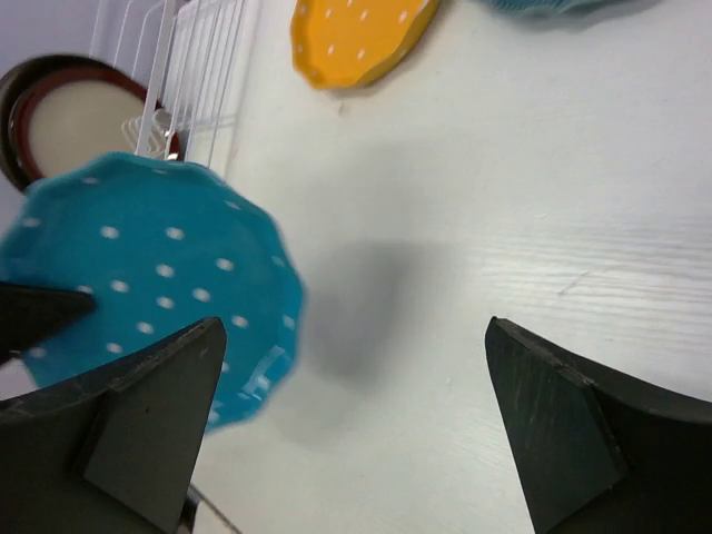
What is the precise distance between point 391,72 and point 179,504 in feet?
1.214

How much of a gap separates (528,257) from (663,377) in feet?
0.319

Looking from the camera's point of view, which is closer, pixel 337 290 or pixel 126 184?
pixel 126 184

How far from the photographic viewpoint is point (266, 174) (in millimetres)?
502

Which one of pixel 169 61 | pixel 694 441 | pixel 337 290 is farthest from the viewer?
pixel 169 61

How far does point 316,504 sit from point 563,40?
0.404 metres

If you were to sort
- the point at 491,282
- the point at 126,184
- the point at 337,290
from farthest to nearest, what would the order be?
the point at 337,290 > the point at 491,282 > the point at 126,184

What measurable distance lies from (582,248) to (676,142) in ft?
0.238

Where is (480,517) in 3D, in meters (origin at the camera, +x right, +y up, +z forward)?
(0.082, -0.161, 0.277)

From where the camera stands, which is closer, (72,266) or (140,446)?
(140,446)

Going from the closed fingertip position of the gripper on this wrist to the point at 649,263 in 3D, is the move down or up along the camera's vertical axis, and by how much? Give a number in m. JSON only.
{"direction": "up", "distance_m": 0.022}

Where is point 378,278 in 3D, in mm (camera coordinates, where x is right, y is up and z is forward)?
(22, -11, 365)

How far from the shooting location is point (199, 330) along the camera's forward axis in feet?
0.421

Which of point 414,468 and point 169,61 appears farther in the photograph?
point 169,61

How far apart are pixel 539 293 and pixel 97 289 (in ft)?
0.932

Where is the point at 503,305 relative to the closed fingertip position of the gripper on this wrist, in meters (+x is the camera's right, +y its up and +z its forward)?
(0.099, -0.006, 0.139)

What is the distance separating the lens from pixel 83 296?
0.281 meters

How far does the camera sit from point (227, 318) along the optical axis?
0.960ft

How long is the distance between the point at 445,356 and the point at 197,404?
21.9cm

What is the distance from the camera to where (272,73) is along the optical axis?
52.5cm

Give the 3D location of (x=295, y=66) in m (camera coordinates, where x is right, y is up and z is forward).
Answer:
(-0.058, 0.205, 0.450)

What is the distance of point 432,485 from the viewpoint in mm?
304

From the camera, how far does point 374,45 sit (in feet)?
1.295

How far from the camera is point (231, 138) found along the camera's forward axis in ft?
1.870

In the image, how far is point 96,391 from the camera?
0.083 metres

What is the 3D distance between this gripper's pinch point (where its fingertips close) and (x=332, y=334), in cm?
24.9

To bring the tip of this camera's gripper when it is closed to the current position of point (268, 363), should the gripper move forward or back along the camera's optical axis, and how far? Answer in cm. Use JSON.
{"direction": "forward", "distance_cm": 14.6}
